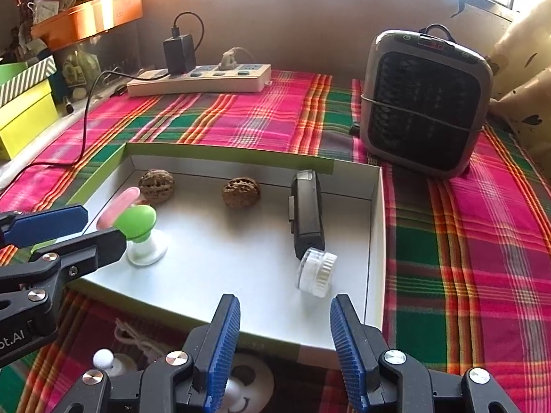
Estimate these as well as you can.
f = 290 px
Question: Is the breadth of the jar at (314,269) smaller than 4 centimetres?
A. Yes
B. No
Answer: A. Yes

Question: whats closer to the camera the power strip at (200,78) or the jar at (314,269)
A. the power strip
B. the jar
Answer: B. the jar

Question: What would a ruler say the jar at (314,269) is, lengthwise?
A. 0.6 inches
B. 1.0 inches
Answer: B. 1.0 inches

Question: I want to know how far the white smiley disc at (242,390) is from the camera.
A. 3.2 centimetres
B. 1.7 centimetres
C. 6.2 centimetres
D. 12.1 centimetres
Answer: D. 12.1 centimetres

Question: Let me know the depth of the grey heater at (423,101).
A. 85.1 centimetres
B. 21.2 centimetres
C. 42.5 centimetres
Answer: B. 21.2 centimetres

